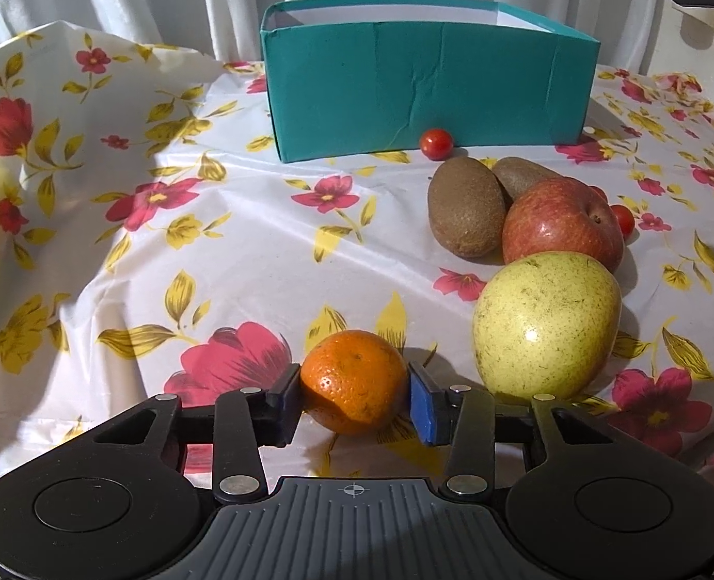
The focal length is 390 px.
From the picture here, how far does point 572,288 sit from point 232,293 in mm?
167

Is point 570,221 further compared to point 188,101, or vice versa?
point 188,101

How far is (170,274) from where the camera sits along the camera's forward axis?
217mm

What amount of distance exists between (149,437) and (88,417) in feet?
0.407

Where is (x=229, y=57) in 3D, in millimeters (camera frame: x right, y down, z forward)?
(-181, -332, 458)

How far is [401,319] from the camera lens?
191 millimetres

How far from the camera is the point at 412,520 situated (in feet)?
0.174

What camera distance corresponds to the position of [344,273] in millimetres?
212

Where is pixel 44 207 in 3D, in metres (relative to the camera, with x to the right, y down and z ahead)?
(-0.274, -0.071, 0.251)

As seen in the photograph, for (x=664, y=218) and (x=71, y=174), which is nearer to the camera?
(x=664, y=218)

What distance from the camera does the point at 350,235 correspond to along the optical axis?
0.745 feet

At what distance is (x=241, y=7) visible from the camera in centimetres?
39.9

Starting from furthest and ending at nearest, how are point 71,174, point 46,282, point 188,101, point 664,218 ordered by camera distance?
point 188,101 > point 71,174 > point 664,218 > point 46,282

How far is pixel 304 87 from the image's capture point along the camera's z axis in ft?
0.803

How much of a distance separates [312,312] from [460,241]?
8.7 cm

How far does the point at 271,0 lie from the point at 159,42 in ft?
0.561

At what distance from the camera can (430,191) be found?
8.79 inches

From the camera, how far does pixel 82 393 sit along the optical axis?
0.529 ft

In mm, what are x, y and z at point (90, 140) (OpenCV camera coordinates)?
(-266, -148, 298)

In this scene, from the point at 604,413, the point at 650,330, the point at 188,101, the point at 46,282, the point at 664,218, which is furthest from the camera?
the point at 188,101

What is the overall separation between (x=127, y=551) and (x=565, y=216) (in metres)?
0.189

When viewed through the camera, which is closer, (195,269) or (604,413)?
(604,413)

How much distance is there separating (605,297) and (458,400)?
0.234 ft
